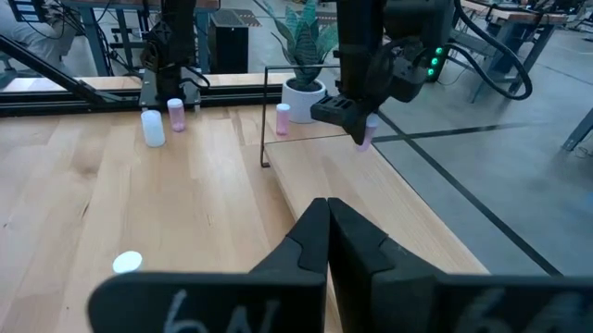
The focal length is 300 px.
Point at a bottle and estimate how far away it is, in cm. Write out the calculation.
Position in the image: (151, 118)
Edge pixels: (150, 110), (156, 146)
Span in the image = √((156 - 150)² + (146 - 110)²) = 36 px
Actual span ≈ 6.7 cm
Depth = focal length · actual span / span in the image = 300 · 6.7 / 36 = 55.8 cm
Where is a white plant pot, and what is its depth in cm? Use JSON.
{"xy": [301, 100], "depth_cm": 65.5}
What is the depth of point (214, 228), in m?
0.42
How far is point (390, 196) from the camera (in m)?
0.45
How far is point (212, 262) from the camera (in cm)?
37.8
